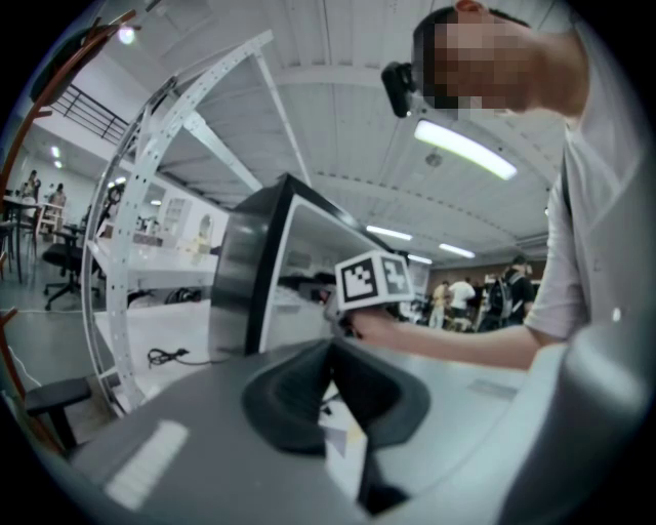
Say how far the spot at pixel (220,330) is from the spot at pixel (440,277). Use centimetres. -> 713.3 centimetres
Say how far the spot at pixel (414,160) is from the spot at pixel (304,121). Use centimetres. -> 155.0 centimetres
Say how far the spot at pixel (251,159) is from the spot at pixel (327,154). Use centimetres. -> 151.9 centimetres
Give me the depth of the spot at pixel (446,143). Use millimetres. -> 1003 millimetres
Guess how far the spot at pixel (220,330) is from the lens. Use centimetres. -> 26.5 centimetres
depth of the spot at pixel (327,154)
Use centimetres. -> 211.4 centimetres
